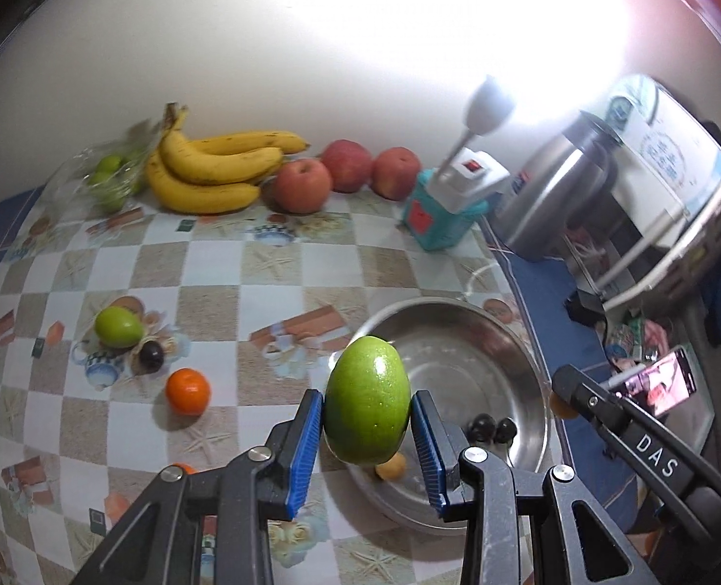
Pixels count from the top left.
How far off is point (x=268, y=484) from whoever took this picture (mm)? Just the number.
64
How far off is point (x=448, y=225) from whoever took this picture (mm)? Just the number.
350
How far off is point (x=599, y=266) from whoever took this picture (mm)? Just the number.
513
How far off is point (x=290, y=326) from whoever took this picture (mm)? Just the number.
281
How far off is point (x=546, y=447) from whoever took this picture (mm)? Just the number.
236
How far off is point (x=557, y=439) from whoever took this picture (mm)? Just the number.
276
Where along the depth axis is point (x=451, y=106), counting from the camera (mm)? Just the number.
411
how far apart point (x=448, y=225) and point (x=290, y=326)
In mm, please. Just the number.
220
